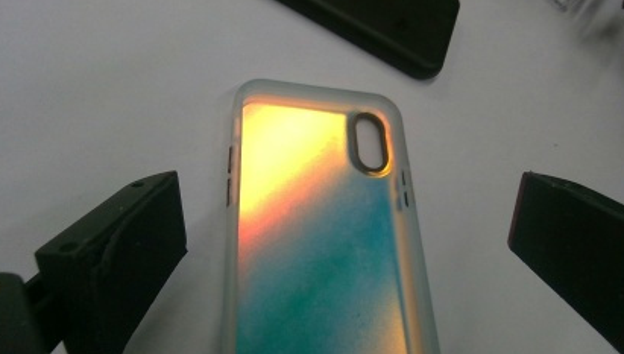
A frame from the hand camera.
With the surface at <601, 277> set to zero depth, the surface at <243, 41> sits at 0.086 metres.
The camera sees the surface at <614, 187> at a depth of 0.191 metres.
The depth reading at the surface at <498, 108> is 0.189 metres.
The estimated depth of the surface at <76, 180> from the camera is 0.113 metres.
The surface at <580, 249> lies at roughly 0.073 metres from the camera.
